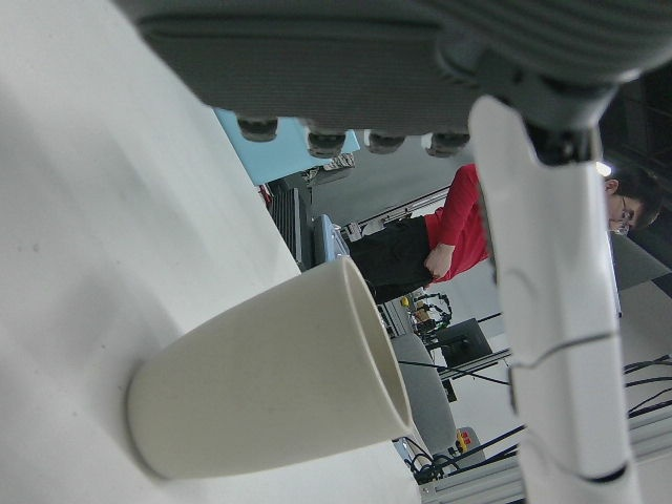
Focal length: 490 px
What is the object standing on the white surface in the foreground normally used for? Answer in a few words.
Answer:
holding drinks
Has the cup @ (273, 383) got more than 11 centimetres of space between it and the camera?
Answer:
yes
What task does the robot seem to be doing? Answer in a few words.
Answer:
reaching for a cup
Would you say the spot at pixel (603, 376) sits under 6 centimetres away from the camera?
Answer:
no
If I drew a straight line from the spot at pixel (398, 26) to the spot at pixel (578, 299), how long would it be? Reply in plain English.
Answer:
The actual distance between the spot at pixel (398, 26) and the spot at pixel (578, 299) is close to 5.0 centimetres.
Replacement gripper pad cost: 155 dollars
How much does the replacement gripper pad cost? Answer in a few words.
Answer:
155 dollars
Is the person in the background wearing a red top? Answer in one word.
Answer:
Yes
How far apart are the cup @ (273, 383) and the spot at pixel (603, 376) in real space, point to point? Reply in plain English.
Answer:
In the real scene, the cup @ (273, 383) and the spot at pixel (603, 376) are separated by 10.8 centimetres, point to point.
